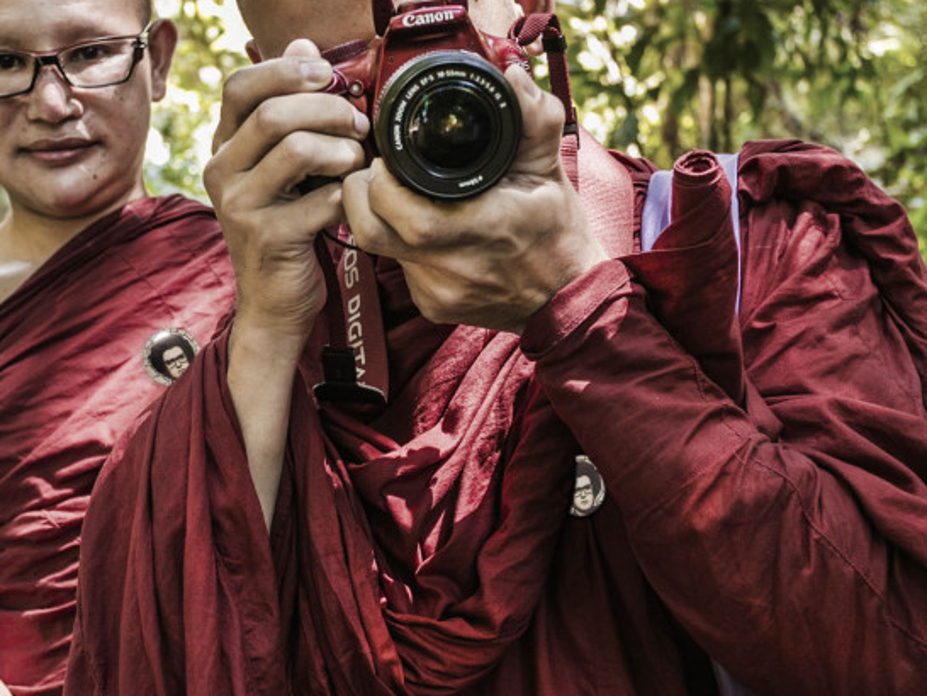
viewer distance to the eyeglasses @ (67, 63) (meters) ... 1.233
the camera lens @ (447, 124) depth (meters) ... 0.810
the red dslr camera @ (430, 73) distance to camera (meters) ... 0.816
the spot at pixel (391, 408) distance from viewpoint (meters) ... 0.940
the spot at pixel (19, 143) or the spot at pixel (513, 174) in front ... spot at pixel (513, 174)
